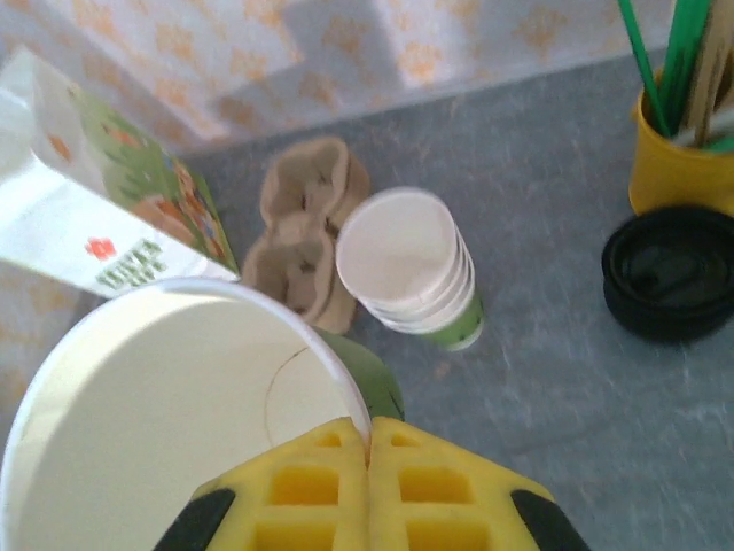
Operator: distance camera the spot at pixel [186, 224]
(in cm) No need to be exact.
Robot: Around 53 cm.
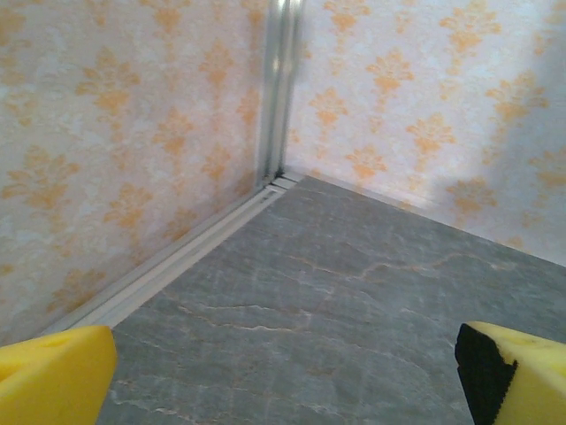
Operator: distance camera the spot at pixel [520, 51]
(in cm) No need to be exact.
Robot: Around 36 cm.
